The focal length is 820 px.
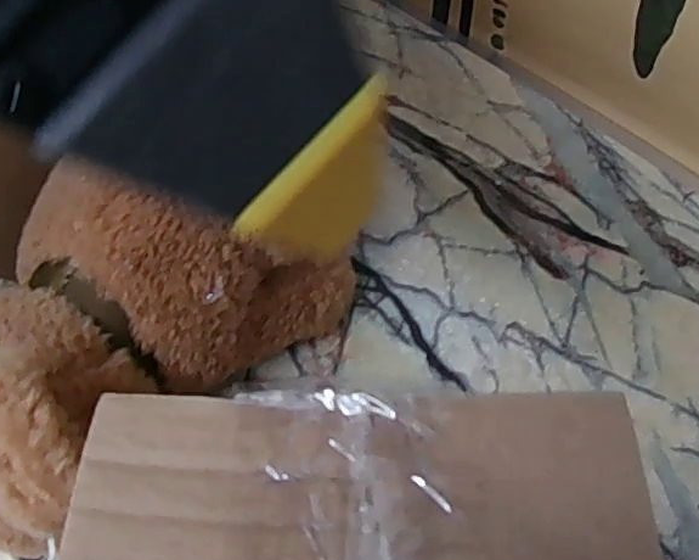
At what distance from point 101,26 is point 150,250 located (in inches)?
7.16

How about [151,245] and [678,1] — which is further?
[678,1]

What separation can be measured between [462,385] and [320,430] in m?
0.21

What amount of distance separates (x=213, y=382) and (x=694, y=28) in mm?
359

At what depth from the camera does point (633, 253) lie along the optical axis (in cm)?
45.7

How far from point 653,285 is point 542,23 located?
222mm

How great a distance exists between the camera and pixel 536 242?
18.08 inches

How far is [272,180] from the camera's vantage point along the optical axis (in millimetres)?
140

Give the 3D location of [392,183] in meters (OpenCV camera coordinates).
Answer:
(0.025, -0.058, 0.488)

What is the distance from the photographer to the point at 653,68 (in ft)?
1.66

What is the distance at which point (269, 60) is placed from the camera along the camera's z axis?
133mm

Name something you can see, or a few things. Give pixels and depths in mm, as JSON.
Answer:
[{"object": "tan teddy bear", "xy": [165, 273], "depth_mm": 306}]

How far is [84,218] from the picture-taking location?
0.31 metres

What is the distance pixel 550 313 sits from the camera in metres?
0.43

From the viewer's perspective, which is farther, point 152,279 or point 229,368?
point 229,368

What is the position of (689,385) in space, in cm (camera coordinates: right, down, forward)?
(17.6, 5.9, 39.8)

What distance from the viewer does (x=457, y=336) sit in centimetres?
41.7

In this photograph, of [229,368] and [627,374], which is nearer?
[229,368]
